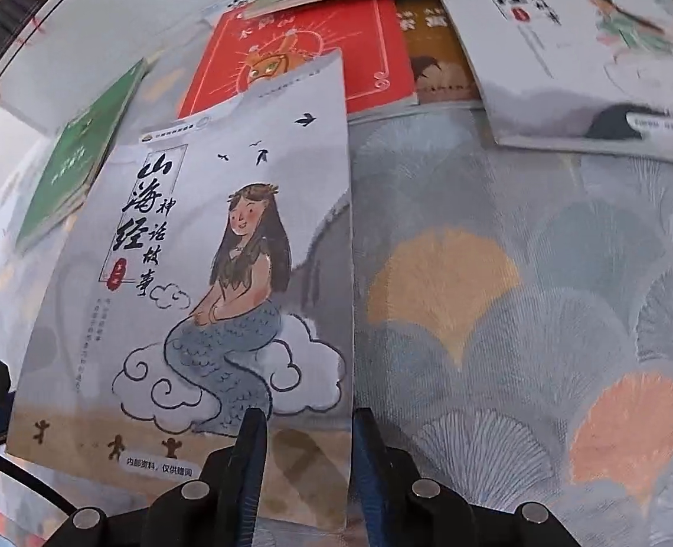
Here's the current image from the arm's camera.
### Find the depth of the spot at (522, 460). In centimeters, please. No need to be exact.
9 centimeters

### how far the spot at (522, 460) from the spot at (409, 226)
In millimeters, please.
88 millimeters

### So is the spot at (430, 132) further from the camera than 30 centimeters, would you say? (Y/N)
N

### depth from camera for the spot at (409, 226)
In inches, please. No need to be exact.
5 inches

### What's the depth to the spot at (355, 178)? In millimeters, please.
148 millimeters

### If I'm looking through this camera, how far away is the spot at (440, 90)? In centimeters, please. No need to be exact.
15 centimeters

